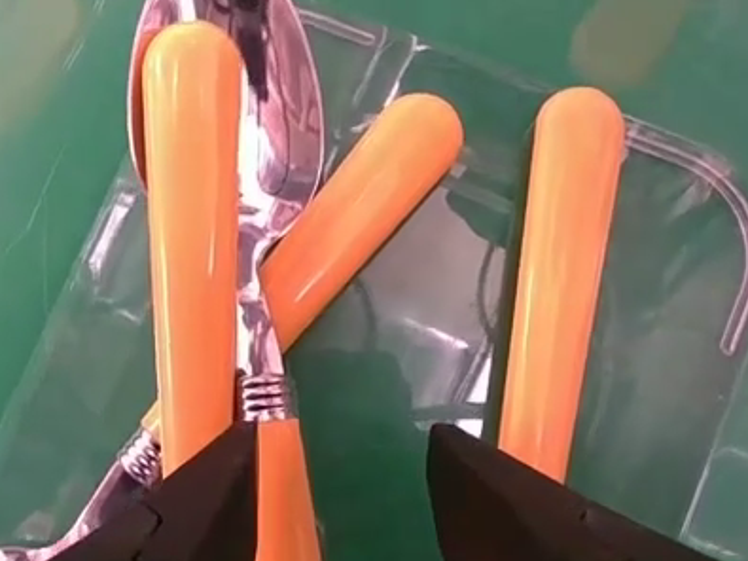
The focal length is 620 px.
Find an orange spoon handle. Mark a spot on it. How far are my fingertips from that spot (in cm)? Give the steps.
Where the fingertips would meet: at (346, 448), depth ≈ 11.0 cm
Orange spoon handle: at (580, 120), depth ≈ 11.5 cm
Ahead = object depth - fingertip depth = 11.5 - 11.0 = 0.5 cm
Right of the fingertips ≈ 4.5 cm
Down from the fingertips ≈ -6.1 cm
Straight-line distance = √(ahead² + right² + down²) = √(0.5² + 4.5² + (-6.1)²) = 7.6 cm
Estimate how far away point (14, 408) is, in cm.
13.9
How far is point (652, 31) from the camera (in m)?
0.13
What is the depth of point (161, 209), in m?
0.11
